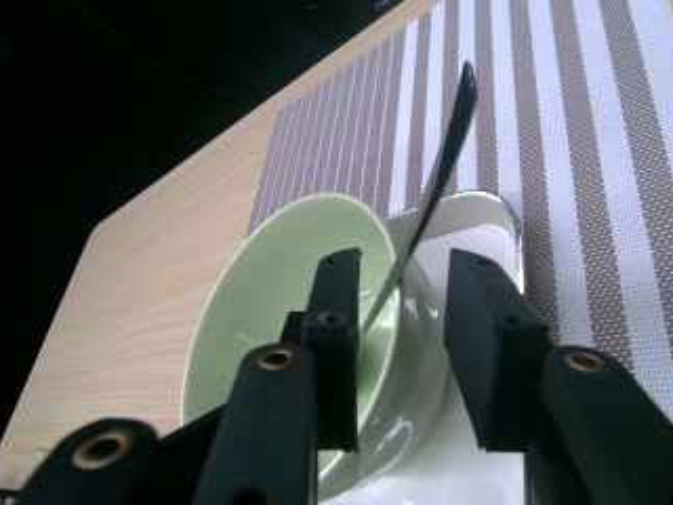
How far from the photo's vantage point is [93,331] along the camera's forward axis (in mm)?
552

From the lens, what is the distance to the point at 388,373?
13.1cm

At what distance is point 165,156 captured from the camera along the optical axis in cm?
156.9

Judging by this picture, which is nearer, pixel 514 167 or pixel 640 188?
pixel 640 188

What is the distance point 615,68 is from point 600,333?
4.77 inches

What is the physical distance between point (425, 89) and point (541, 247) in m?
0.15

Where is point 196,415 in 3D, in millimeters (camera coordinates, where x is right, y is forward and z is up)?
(-59, 197, -69)

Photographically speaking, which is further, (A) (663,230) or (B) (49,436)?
(B) (49,436)

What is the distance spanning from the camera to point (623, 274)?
0.16m

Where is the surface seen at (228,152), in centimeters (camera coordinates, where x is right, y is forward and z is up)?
(-11.3, 48.6, 10.5)

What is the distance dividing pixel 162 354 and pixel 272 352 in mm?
357

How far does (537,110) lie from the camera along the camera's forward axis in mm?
218

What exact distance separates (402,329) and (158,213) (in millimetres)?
496

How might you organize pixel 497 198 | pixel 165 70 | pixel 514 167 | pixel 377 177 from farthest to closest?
pixel 165 70 > pixel 377 177 > pixel 514 167 > pixel 497 198

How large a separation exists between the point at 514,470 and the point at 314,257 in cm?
12.0

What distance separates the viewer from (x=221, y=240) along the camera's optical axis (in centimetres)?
40.6

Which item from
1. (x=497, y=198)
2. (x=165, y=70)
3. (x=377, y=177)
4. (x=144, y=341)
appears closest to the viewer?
(x=497, y=198)

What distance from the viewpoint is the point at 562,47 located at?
22.2cm

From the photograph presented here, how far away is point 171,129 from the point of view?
1.61m

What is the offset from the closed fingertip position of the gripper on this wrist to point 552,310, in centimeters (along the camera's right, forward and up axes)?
(6.9, 6.0, -1.6)

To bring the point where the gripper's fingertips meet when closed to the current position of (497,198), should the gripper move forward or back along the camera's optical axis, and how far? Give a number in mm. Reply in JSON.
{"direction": "forward", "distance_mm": 76}

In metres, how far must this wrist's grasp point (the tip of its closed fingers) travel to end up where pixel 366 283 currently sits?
0.10

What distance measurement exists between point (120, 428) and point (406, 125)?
0.851 ft

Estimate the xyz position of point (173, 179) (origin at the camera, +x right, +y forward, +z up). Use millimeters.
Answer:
(-204, 584, 91)

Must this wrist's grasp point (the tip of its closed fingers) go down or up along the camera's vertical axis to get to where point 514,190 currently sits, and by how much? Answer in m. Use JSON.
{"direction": "up", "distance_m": 0.035}

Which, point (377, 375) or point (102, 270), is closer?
point (377, 375)

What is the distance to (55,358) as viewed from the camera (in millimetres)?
614
